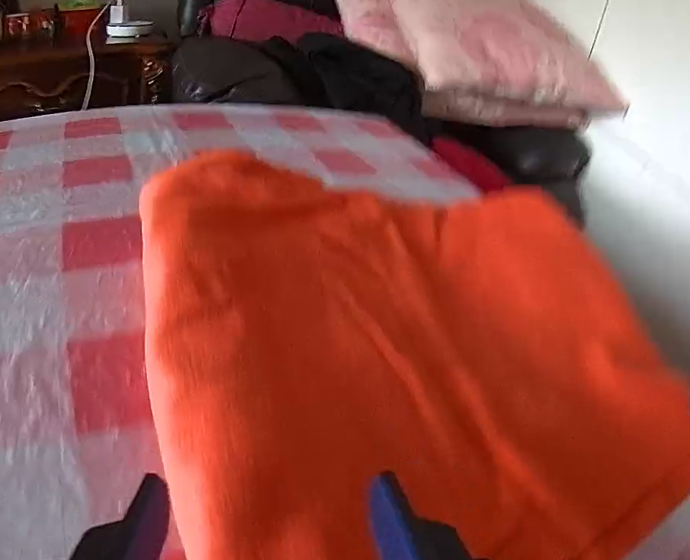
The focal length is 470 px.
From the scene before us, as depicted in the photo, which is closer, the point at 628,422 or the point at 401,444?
the point at 401,444

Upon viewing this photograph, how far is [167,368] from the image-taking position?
0.548 feet

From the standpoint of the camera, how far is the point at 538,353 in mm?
237

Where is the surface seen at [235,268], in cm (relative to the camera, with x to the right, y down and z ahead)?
(-4.7, -0.5, 20.2)

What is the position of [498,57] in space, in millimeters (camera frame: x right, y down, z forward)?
(301, -431, 798)

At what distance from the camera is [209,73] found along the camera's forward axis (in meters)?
0.702

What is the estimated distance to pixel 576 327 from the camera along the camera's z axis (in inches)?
10.00

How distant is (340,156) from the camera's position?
45.6cm

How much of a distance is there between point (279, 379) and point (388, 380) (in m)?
0.047

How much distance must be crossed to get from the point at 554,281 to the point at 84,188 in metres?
0.327

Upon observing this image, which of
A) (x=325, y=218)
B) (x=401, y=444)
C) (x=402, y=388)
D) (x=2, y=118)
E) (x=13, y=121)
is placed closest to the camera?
(x=401, y=444)

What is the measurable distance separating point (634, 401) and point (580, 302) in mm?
70

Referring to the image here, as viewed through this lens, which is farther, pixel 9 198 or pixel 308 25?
pixel 308 25

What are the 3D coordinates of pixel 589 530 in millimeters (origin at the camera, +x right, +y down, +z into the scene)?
(98, 89, 145)

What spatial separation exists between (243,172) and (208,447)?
5.77 inches

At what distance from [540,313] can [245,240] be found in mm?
169

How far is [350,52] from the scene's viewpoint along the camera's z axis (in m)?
0.806

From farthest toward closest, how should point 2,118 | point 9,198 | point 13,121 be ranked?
point 2,118 > point 13,121 > point 9,198

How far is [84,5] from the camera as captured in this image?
38.06 inches

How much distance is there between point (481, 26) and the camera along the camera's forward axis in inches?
31.42

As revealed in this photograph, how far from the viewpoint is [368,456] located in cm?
16.3

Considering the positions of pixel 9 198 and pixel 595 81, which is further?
pixel 595 81

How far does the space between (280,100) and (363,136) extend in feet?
0.761
